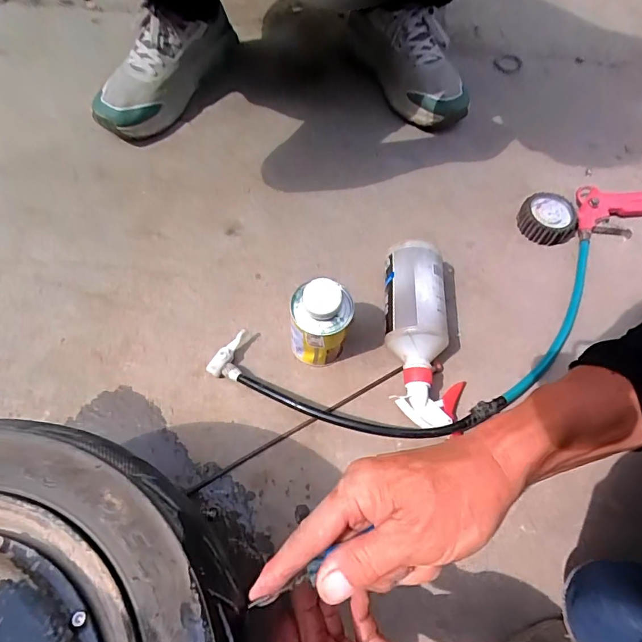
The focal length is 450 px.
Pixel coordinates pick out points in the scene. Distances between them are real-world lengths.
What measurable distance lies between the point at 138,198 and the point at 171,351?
0.792ft

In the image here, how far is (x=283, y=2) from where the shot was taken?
778 mm

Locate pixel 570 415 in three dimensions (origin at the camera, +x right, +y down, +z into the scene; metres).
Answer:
(0.150, 0.057, 0.273)

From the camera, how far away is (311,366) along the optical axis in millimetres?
521

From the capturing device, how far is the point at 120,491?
27.3 centimetres

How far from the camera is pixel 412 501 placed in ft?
0.819

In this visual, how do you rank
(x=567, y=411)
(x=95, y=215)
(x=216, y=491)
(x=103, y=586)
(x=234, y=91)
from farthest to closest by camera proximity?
(x=234, y=91), (x=95, y=215), (x=216, y=491), (x=567, y=411), (x=103, y=586)

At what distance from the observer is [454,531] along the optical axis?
24.5cm

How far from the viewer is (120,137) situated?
24.90 inches

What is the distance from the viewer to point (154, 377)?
19.93 inches

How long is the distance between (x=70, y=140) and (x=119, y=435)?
0.430 meters

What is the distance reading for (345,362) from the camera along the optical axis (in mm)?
529

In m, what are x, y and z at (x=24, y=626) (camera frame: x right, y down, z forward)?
(-0.151, 0.156, 0.230)

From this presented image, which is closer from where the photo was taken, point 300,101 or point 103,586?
point 103,586

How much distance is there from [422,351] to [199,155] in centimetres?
42.7

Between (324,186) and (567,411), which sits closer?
(567,411)

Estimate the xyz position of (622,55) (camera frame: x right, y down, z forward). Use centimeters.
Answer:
(56.5, -49.8, 84.7)

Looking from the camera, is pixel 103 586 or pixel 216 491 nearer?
pixel 103 586

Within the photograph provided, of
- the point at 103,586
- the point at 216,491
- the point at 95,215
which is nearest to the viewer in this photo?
the point at 103,586

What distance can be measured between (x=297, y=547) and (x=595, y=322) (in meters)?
0.481

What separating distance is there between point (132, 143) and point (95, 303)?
0.254 metres

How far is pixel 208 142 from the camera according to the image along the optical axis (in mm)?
665

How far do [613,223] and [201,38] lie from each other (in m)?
0.631
